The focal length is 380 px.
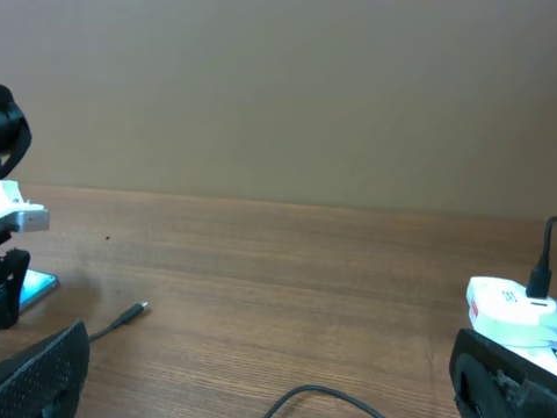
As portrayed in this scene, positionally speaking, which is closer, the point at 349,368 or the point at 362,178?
the point at 349,368

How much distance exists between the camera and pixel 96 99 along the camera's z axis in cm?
64.2

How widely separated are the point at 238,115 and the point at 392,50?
0.247m

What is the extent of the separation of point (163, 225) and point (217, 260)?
0.459ft

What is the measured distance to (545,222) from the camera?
1.880 feet

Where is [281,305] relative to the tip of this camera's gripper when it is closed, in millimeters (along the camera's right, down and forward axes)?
(5, 68, 306)

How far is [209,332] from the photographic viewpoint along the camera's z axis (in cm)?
36.4

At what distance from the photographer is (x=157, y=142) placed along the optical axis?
65.2 cm

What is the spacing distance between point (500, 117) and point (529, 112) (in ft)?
0.117

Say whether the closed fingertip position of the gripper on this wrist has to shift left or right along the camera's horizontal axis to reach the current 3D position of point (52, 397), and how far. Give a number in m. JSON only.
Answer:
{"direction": "left", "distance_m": 0.047}

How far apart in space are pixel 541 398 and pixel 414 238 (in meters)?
0.489

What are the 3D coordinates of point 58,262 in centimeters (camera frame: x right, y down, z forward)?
(-28.4, 7.0, 47.7)

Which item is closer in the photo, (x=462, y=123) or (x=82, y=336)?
(x=82, y=336)

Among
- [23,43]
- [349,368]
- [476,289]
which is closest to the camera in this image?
[349,368]

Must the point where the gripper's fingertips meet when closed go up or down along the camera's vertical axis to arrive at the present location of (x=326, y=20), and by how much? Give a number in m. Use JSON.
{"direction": "up", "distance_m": 0.297}

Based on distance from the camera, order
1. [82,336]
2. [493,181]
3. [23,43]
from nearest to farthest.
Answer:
[82,336]
[493,181]
[23,43]

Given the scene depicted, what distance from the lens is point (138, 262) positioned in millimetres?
476

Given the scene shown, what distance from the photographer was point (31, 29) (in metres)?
0.613

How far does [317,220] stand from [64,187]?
0.504 meters

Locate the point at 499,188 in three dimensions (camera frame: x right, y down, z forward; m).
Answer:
(0.332, -0.031, 0.568)

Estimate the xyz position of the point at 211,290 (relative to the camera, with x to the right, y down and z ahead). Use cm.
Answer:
(-7.5, 9.2, 42.5)

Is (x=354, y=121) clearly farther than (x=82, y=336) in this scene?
Yes

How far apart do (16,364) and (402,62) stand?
0.558 metres

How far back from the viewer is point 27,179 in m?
0.746

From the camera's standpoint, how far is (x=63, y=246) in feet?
1.689

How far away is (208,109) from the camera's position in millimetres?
609

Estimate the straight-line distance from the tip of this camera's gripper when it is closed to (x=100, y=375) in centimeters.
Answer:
28.7
